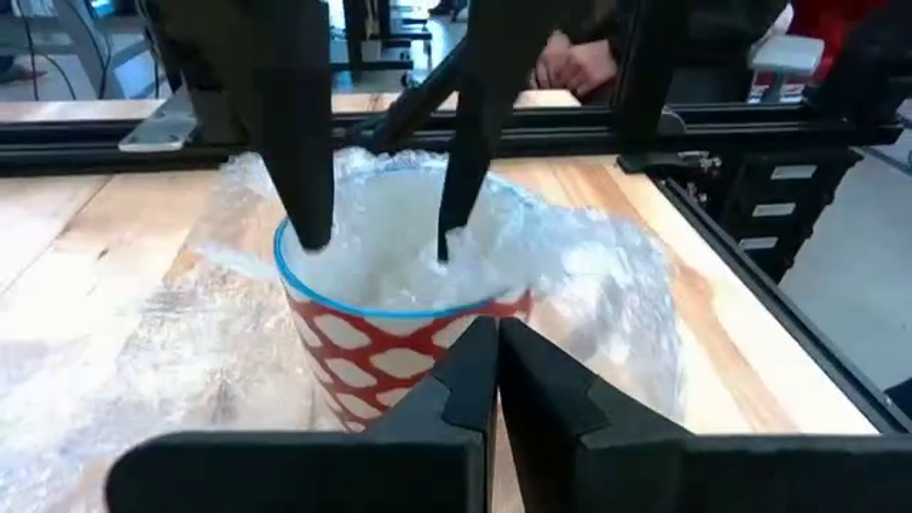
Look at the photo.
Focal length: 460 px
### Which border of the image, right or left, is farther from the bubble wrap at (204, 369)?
Right.

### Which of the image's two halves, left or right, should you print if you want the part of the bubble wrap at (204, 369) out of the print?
Right.

